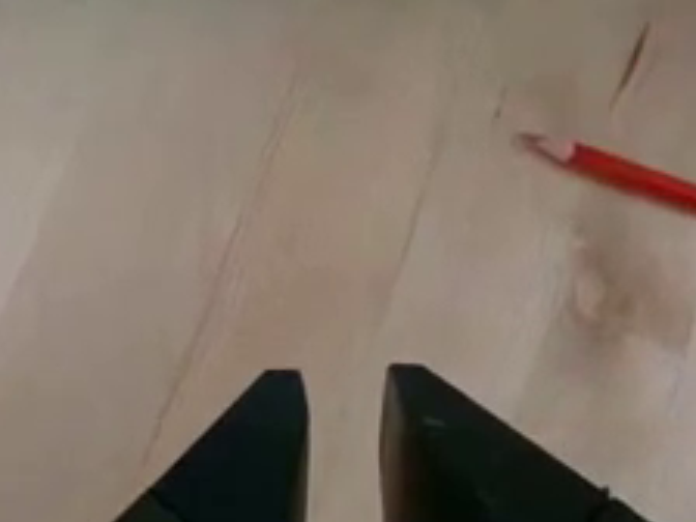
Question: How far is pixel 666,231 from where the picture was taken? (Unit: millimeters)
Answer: 321 mm.

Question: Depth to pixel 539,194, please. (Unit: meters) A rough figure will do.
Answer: 0.31 m.

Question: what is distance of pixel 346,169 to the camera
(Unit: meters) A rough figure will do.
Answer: 0.29 m.

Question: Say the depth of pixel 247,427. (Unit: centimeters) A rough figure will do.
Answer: 9 cm.

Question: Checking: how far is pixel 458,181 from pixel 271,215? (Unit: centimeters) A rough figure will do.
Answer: 6 cm.

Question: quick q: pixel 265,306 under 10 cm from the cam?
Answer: No.

